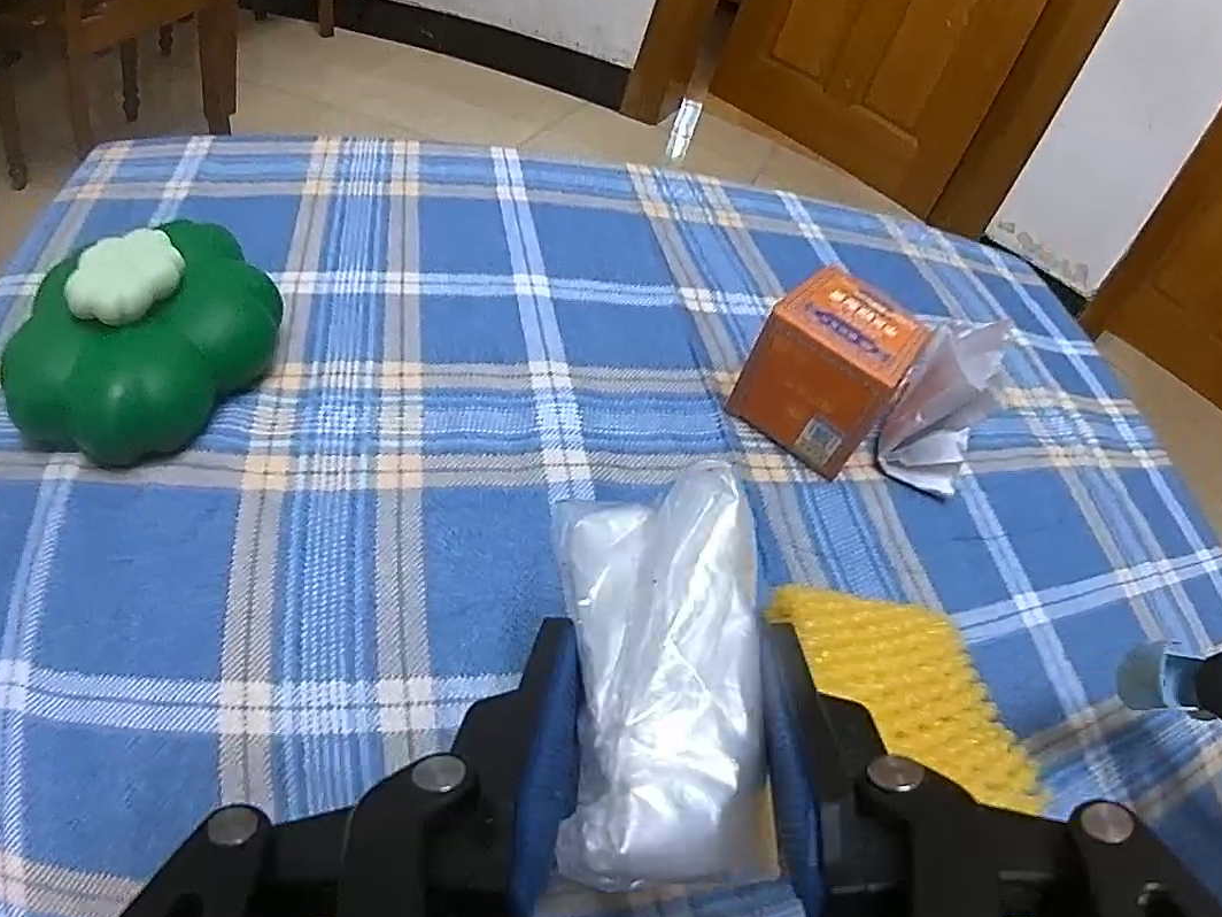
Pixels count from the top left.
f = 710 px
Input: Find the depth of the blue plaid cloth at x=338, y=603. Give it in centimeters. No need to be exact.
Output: 15
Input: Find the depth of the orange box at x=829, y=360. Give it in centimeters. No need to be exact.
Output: 21
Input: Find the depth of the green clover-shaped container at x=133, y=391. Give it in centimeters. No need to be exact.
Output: 14
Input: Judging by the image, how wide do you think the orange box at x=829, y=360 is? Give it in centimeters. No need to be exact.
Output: 4
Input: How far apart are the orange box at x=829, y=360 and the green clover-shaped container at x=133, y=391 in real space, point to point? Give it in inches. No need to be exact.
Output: 8
